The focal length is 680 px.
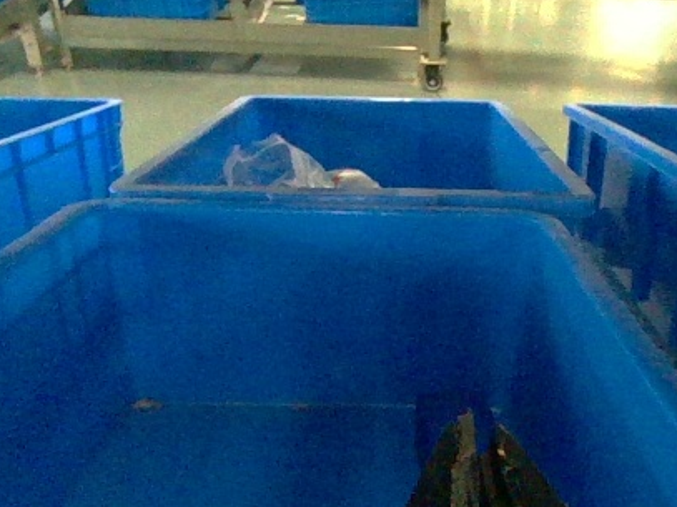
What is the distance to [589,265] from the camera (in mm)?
362

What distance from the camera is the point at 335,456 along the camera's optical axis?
45.5 cm

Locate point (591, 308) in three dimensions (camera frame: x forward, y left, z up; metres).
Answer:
(0.320, -0.126, -0.027)

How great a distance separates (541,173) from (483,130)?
320mm

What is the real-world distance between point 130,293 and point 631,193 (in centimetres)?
48.7

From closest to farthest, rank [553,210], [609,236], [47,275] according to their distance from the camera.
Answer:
[47,275] → [553,210] → [609,236]

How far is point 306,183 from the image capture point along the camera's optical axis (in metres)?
0.690

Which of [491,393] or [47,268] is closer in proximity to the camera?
[47,268]

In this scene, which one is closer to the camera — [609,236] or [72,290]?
[72,290]

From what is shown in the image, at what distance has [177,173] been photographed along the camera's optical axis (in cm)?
60.9

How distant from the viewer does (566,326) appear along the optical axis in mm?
361

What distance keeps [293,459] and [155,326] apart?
0.460ft

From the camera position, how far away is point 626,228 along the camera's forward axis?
0.681 meters

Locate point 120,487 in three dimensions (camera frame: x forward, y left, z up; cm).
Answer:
(43.5, 13.8, -15.0)

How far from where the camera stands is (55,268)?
41.7 centimetres

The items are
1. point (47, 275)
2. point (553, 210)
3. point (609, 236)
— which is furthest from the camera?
point (609, 236)

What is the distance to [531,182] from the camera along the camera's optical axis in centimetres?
63.5

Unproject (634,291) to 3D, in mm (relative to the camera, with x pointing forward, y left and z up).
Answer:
(656, -304, -39)

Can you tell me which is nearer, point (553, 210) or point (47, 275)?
point (47, 275)

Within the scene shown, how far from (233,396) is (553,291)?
255 mm

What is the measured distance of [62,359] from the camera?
0.420 metres

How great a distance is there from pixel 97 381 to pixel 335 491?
0.577ft

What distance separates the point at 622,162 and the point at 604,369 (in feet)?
1.518
